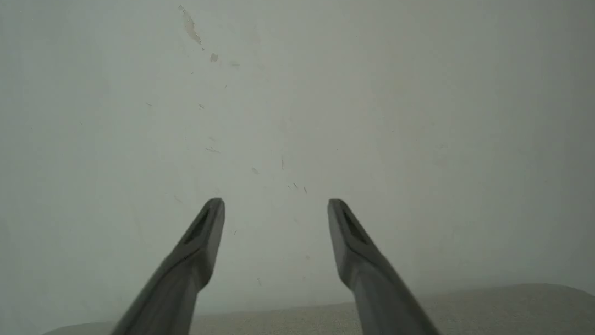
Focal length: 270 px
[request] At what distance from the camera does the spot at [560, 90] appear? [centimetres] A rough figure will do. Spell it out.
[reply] forty-eight centimetres
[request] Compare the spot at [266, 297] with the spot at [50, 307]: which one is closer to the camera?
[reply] the spot at [266, 297]
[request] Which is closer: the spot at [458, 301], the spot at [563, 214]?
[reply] the spot at [458, 301]
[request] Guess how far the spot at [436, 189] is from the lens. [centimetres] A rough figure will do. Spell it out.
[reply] fifty-three centimetres
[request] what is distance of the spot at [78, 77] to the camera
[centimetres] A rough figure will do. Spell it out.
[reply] fifty-eight centimetres
